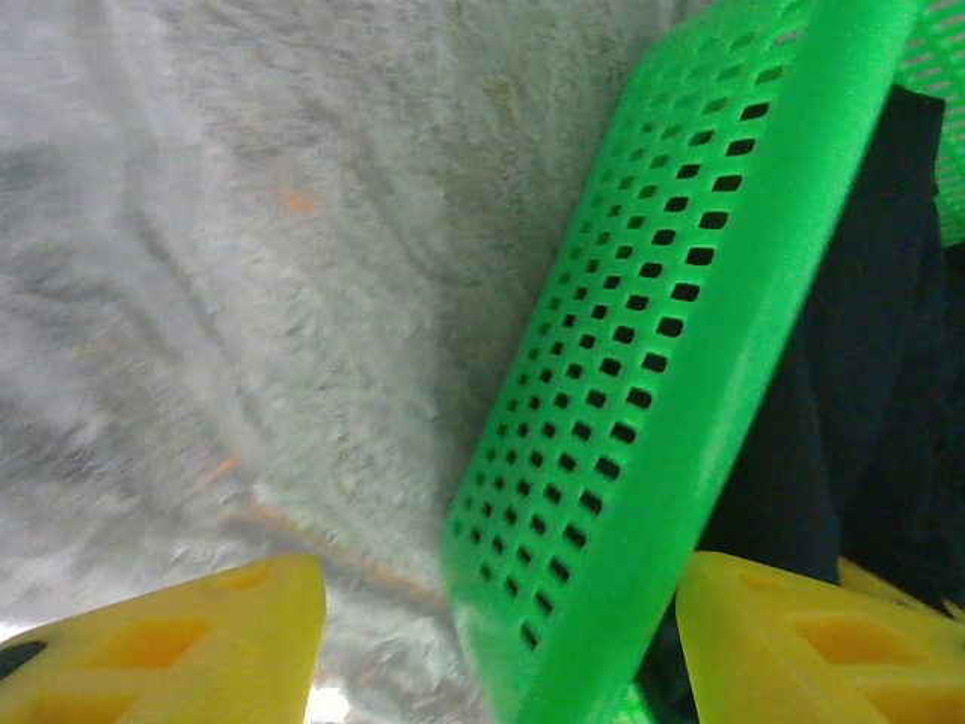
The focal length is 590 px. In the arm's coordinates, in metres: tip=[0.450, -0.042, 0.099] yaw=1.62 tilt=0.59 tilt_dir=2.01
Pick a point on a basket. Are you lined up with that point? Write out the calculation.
Basket: at (674, 293)
Going straight down, the gripper lands at: (344, 435)
Gap right in the image: about 0.045 m
Gap up in the image: about 0.042 m
Image right, in the arm's axes = (cos(yaw), sin(yaw)) = (cos(1.62), sin(1.62)) = (-0.049, 0.999)
Image up, in the arm's axes = (-sin(yaw), cos(yaw)) = (-0.999, -0.049)
Move = gap right * image right + gap up * image up = 0.045 * (-0.049, 0.999) + 0.042 * (-0.999, -0.049) = (-0.044, 0.043) m
New position = tip + move = (0.450, -0.042) + (-0.044, 0.043) = (0.406, 0.001) m
Length of the move = sqrt((-0.044)^2 + 0.043^2) = 0.062 m
Lined up (within 0.02 m)? 0.062 >= 0.02, so no
